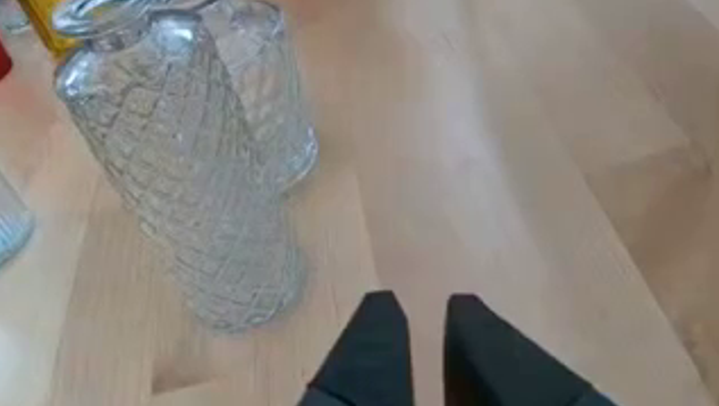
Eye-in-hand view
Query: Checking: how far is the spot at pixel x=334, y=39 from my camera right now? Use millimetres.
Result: Roughly 445 mm from the viewpoint.
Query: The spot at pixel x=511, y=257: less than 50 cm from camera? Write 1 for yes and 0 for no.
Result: 1
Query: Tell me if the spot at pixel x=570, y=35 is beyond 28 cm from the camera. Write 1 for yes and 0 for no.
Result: 1
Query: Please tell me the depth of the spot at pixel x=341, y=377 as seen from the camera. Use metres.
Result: I'd say 0.081 m.
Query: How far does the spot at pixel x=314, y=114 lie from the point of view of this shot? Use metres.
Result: It's about 0.391 m away.
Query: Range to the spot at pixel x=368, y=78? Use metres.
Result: Estimated at 0.403 m.
